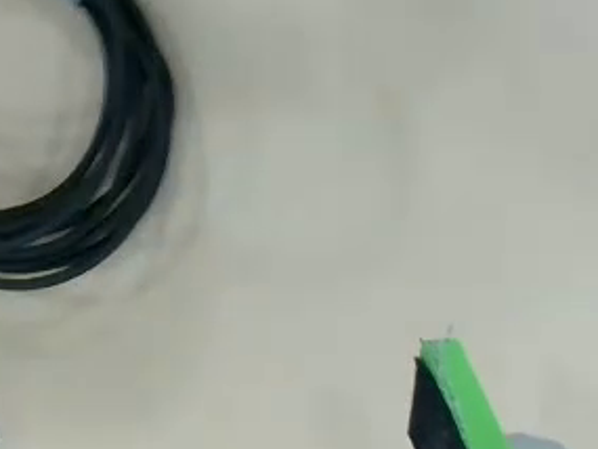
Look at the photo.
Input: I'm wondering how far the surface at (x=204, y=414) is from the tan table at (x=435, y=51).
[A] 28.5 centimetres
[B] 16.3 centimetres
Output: [B]
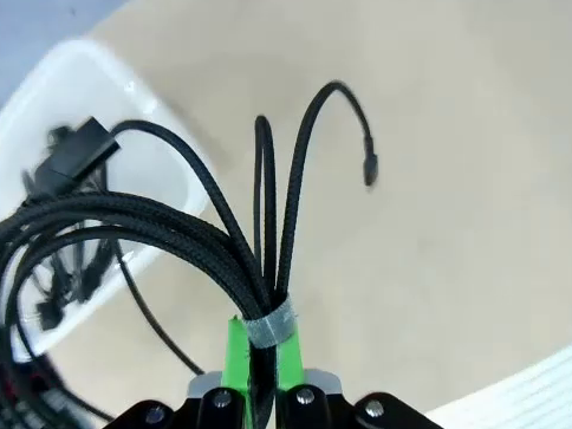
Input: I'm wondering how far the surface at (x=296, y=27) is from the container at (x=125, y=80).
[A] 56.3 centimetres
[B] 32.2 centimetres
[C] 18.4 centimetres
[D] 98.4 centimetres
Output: [C]
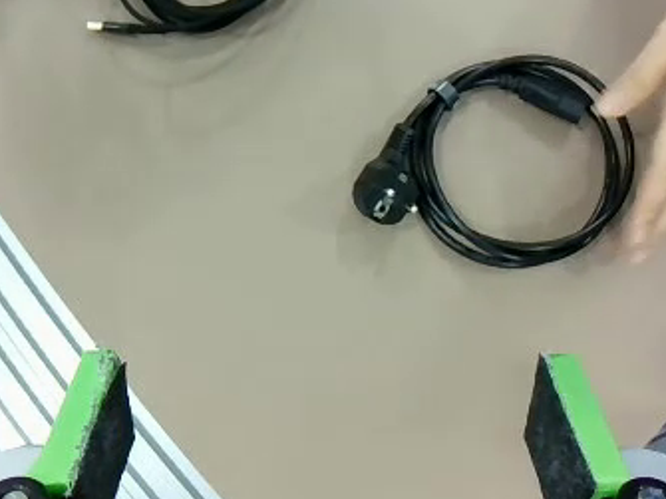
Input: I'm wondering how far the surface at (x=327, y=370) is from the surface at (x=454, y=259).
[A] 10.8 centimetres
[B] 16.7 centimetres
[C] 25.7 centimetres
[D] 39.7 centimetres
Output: [A]
